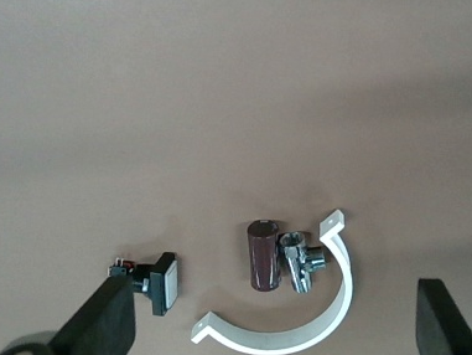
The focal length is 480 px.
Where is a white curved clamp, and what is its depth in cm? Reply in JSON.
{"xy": [347, 299], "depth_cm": 46.2}
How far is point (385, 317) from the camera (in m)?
0.497
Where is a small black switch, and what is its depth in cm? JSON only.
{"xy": [159, 283], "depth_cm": 44.0}
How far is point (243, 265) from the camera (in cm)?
47.1
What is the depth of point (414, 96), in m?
0.419
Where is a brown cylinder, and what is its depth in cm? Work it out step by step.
Pixel: (265, 255)
Edges: (262, 220), (265, 291)
Size in the image = √((265 - 262)² + (291 - 220)²) = 71 px
Actual size ≈ 6.8 cm
Depth = focal length × actual size / size in the image = 480 × 6.8 / 71 = 46.0 cm
